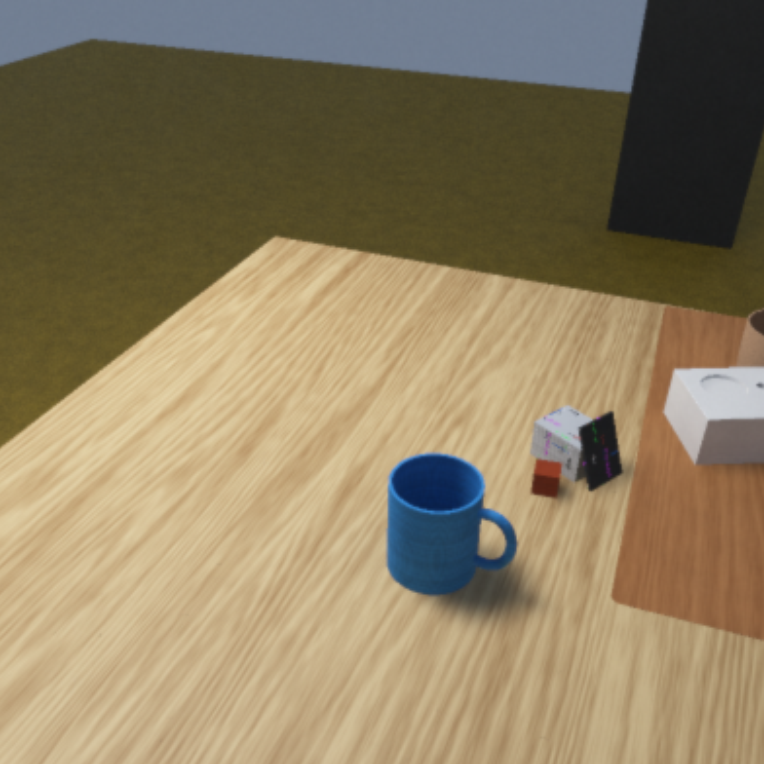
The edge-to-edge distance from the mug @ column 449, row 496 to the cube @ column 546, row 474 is 10.6 centimeters.
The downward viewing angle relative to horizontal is 32°.
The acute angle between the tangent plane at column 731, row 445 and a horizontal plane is 90°.
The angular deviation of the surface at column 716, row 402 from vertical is 84°.
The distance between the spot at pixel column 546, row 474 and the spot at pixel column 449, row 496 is 12.6 centimeters.
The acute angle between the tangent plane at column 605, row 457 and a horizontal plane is 68°.
